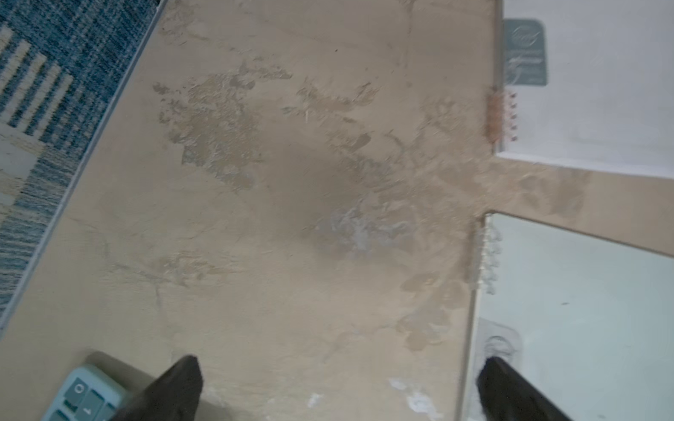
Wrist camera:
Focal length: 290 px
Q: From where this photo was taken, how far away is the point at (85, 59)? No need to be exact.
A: approx. 29 cm
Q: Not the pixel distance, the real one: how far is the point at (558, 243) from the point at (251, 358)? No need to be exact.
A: approx. 25 cm
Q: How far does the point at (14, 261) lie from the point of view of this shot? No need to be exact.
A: approx. 25 cm
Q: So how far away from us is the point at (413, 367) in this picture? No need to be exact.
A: approx. 21 cm
